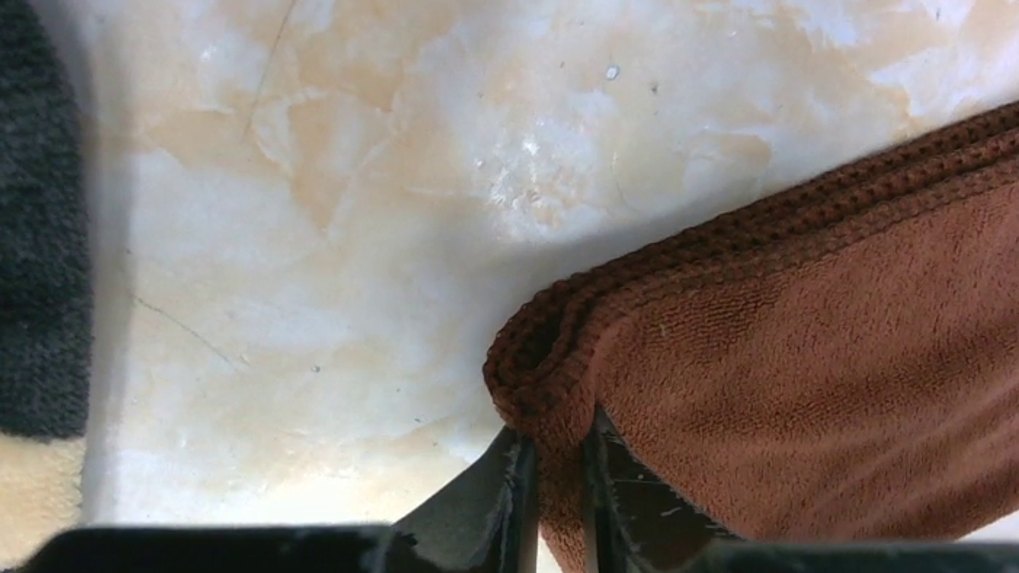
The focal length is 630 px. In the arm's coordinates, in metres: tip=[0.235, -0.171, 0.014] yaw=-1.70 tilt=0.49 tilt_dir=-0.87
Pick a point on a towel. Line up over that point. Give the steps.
Towel: pixel (871, 357)
Spot straight below the gripper: (558, 416)
Gap right in the image ≈ 0.086 m
Gap up in the image ≈ 0.002 m
Image right, in the arm's axes = (cos(yaw), sin(yaw)) = (cos(-1.70), sin(-1.70)) = (-0.129, -0.992)
Image up, in the arm's axes = (-sin(yaw), cos(yaw)) = (0.992, -0.129)
Move = gap right × image right + gap up × image up = 0.086 × (-0.129, -0.992) + 0.002 × (0.992, -0.129) = (-0.009, -0.086) m
New position = tip + move = (0.235, -0.171) + (-0.009, -0.086) = (0.226, -0.257) m
Length of the move = √((-0.009)² + (-0.086)²) = 0.086 m
Lined up already (within 0.02 m)? 0.086 ≥ 0.02, so no
